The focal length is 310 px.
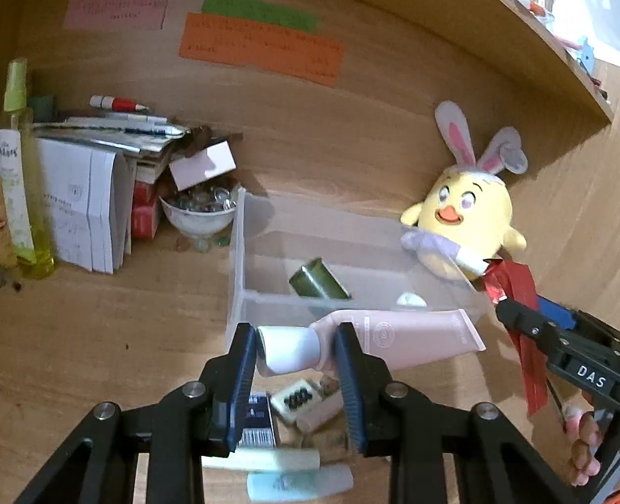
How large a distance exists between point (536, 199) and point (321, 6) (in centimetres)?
42.1

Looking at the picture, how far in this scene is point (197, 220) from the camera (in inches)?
12.81

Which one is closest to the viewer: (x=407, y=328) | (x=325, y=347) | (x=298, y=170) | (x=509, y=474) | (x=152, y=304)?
(x=509, y=474)

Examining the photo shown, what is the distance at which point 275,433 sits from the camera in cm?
19.3

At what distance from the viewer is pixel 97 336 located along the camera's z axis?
0.210 meters

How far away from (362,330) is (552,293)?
395 mm

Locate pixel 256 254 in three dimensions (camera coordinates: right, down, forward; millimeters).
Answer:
(-66, 3, 376)

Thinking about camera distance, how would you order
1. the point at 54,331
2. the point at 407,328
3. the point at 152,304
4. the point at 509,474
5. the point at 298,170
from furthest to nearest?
the point at 298,170
the point at 152,304
the point at 54,331
the point at 407,328
the point at 509,474

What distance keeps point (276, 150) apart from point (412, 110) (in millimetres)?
218

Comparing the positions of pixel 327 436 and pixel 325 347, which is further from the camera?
pixel 327 436

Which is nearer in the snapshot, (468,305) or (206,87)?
(468,305)

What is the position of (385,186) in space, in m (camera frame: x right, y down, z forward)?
(0.124, -0.107, 0.483)

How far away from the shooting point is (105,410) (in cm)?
5.9

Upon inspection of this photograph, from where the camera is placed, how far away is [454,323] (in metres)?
0.168

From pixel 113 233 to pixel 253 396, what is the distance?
199 mm

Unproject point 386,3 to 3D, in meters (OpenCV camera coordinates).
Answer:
(0.099, -0.305, 0.275)

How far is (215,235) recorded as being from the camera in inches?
14.77

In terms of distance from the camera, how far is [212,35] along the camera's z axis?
0.294 m

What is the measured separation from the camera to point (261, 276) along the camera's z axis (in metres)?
0.344

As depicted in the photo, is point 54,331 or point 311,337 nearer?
point 311,337

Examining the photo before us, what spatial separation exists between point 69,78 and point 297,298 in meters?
0.408

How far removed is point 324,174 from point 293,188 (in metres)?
0.051

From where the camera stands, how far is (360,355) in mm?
97
